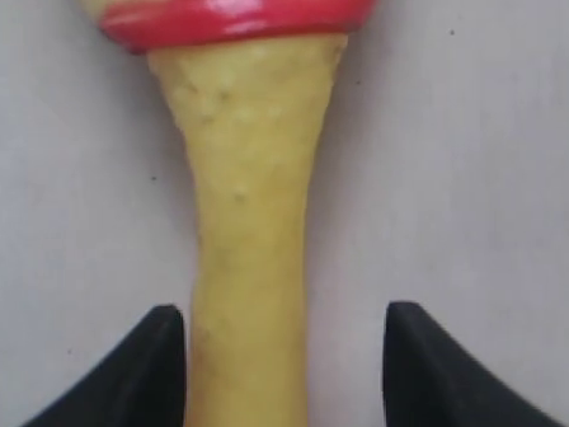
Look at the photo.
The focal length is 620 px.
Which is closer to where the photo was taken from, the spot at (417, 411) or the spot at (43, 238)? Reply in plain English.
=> The spot at (417, 411).
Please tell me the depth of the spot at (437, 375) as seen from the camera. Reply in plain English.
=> Around 8.8 cm.
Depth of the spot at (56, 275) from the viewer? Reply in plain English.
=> Close to 16.2 cm.
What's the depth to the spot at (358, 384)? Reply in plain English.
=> Maybe 17.6 cm.
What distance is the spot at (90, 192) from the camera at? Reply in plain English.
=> 15.9 cm, roughly.
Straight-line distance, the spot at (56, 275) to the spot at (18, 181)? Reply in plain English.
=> Somewhere around 2.6 cm.
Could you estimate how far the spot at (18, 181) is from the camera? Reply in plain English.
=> Estimated at 15.6 cm.
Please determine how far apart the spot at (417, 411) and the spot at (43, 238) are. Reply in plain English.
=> 10.6 cm or so.
